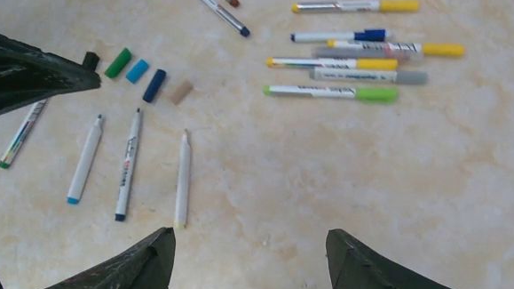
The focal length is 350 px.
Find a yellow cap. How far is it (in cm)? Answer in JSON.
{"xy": [386, 4], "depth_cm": 39.0}
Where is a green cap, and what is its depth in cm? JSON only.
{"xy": [368, 93], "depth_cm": 36.5}
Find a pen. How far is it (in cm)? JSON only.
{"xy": [133, 138], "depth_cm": 39.8}
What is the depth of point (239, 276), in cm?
34.7
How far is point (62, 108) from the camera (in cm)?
43.5
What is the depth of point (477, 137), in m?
0.346
